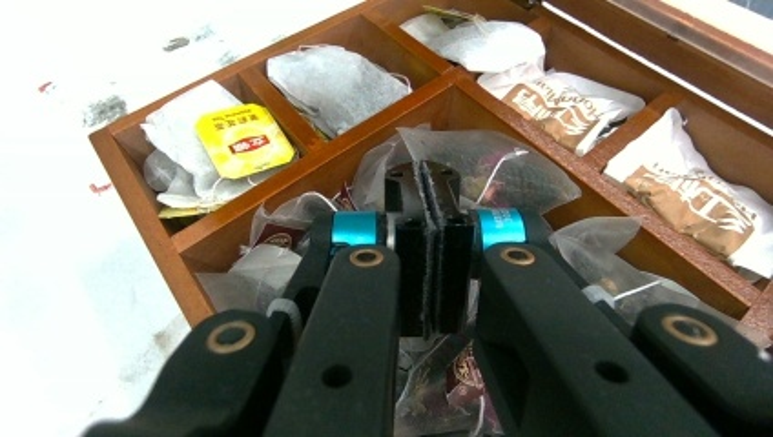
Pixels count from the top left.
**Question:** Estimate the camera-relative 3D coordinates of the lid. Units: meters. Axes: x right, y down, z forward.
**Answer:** (0.108, -0.070, 0.148)

